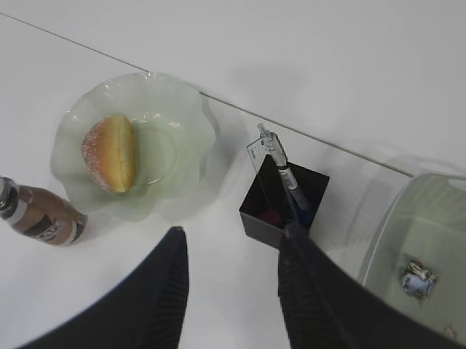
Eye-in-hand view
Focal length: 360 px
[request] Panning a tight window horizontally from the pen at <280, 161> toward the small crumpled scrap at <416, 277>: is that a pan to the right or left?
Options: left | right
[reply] right
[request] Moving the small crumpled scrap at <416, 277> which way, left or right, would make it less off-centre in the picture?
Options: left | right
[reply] left
